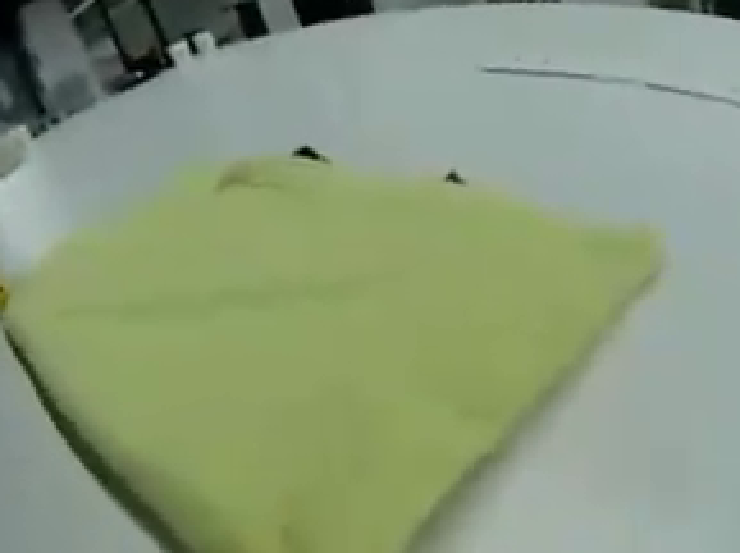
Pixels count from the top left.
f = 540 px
Calculate the distance from the garment located at (326,339) to the spot at (362,149).
Answer:
227 millimeters
If I'm looking through this camera, how far away is the garment located at (326,339)?
Answer:
197 millimeters
Estimate the distance from the camera to the spot at (462,497).
Answer:
136 millimeters
How far from the camera would you say the spot at (510,300) is?
Answer:
193 millimeters
Tell me which of the spot at (692,21) and the spot at (362,149) is more distant from the lens.
Answer:
The spot at (692,21)
Estimate the distance from the camera to the spot at (700,398).
Answer:
145 millimeters
distance camera the spot at (544,505)
Answer:
129 millimeters
